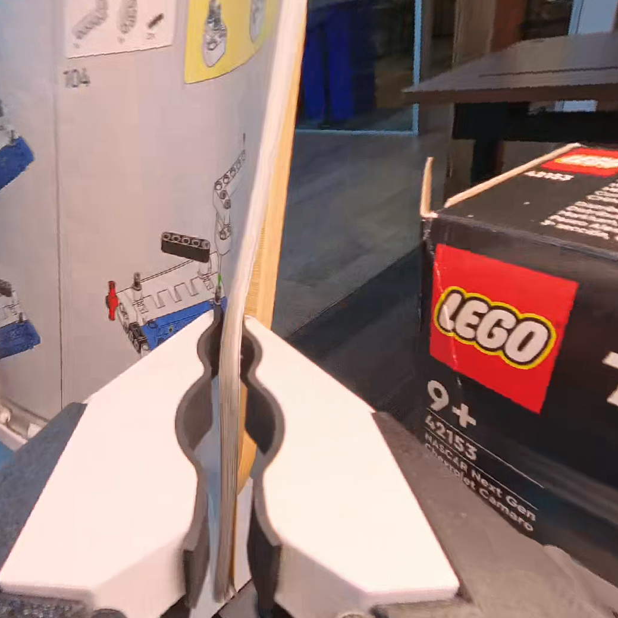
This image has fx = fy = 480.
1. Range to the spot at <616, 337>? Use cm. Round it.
Somewhere near 12 centimeters.
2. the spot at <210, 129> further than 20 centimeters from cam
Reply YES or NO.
NO.
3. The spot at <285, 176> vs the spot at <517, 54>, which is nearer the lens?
the spot at <285, 176>
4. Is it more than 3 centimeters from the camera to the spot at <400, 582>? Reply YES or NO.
YES.
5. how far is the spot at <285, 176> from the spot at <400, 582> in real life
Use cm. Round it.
Just about 11 centimeters.
